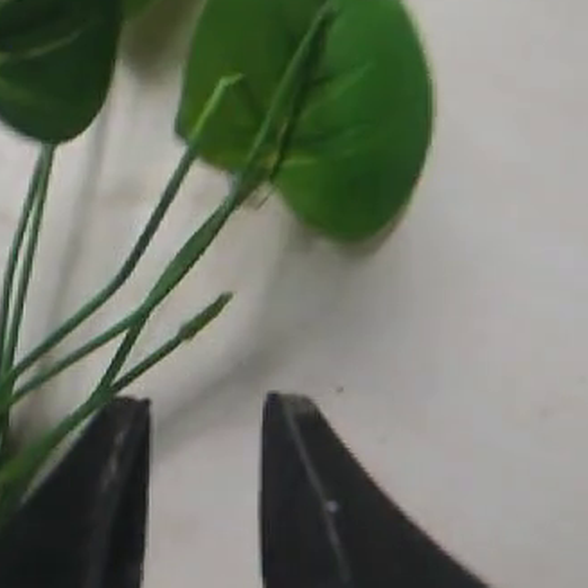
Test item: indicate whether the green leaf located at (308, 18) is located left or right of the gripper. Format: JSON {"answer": "right"}
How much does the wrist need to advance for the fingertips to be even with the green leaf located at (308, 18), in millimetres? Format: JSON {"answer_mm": 162}
